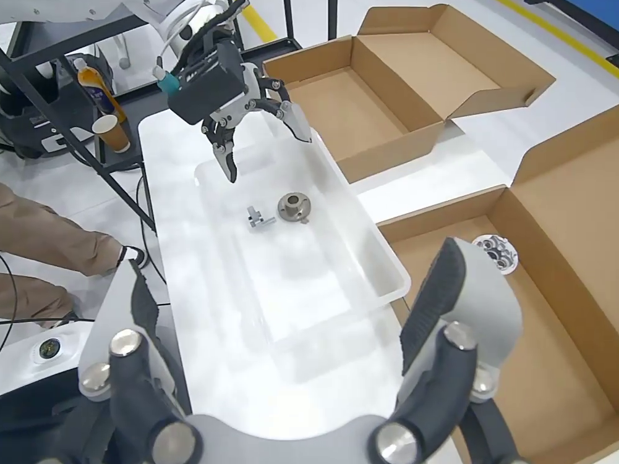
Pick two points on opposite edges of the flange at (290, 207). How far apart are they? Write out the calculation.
True span ≈ 5.5 cm
Edge pixels: (277, 207), (310, 207)
Apparent span = 310 − 277 = 33 px
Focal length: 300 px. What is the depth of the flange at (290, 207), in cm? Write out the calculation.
Distance = focal length × true span / apparent span = 300 × 5.5 / 33 = 50.0 cm
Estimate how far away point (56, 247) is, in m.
0.916
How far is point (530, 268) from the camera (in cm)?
40.9
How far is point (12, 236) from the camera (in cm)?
79.5
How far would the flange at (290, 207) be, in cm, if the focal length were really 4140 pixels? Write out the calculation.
Distance = focal length × true span / apparent span = 4140 × 5.5 / 33 = 690.0 cm
